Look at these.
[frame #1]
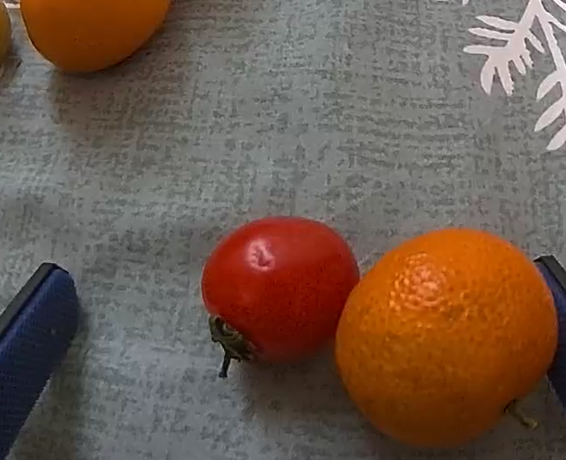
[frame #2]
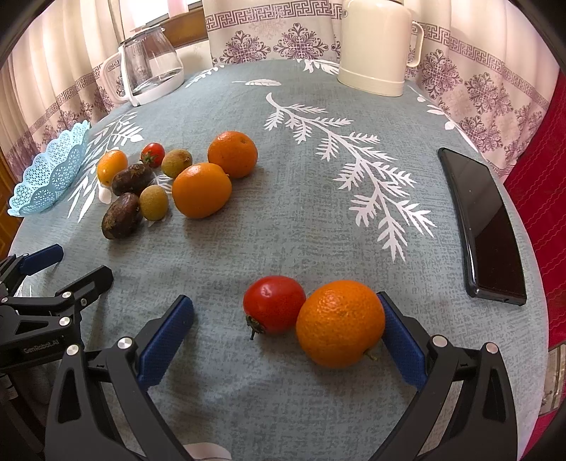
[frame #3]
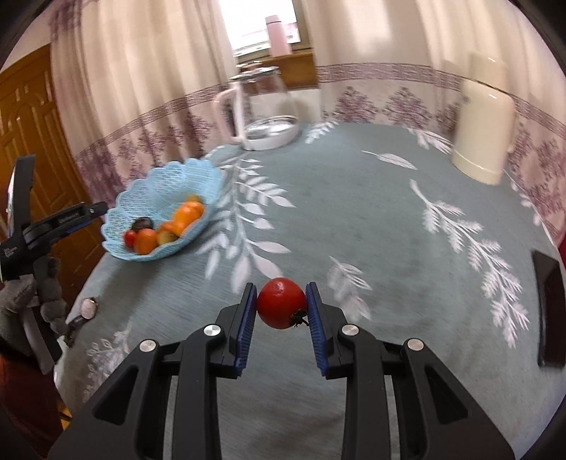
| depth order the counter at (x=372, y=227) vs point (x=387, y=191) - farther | point (x=387, y=191) |
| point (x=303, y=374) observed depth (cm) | 14.3 |
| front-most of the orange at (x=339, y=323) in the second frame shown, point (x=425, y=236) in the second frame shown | orange at (x=339, y=323) in the second frame shown |
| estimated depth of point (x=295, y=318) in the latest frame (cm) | 10.6 |
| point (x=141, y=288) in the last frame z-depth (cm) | 23.4 |
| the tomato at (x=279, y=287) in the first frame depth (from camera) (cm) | 9.4 |
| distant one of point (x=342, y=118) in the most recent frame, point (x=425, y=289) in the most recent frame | point (x=342, y=118) in the most recent frame |
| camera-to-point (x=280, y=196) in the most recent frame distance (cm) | 32.3 |
